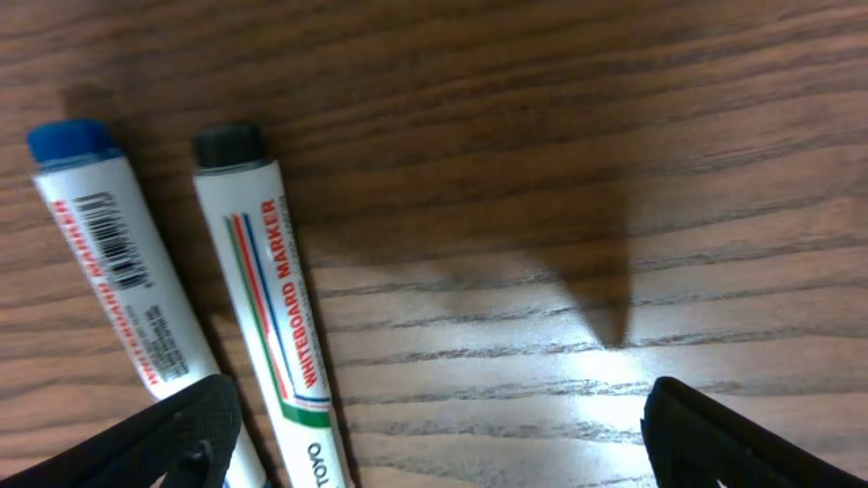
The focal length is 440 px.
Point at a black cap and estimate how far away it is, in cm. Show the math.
Position in the image: (227, 143)
Opposite edges: (194, 150), (261, 137)
Span in the image = sqrt((261 - 194)^2 + (150 - 137)^2) = 68 px
Actual span ≈ 1.3 cm
Depth = focal length * actual span / span in the image = 440 * 1.3 / 68 = 8.4 cm
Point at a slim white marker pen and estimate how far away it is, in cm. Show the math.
Position in the image: (239, 185)
Opposite edges: (236, 316), (307, 299)
Span in the image = sqrt((307 - 236)^2 + (316 - 299)^2) = 73 px
Actual span ≈ 1.5 cm
Depth = focal length * actual span / span in the image = 440 * 1.5 / 73 = 9.0 cm
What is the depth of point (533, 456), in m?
0.120
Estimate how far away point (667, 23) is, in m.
0.081
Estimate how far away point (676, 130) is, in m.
0.088
